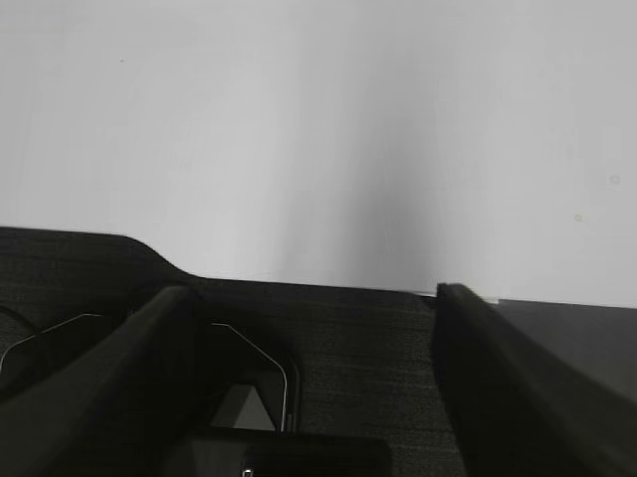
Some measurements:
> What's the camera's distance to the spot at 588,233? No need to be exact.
The camera is 325 mm from the spot at 588,233.
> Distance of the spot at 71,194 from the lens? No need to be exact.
That's 335 mm.
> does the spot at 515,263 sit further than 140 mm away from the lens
yes
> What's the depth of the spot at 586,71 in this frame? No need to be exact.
The camera is 336 mm from the spot at 586,71.
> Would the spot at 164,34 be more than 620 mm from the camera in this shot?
no
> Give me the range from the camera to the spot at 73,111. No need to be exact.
Approximately 340 mm.
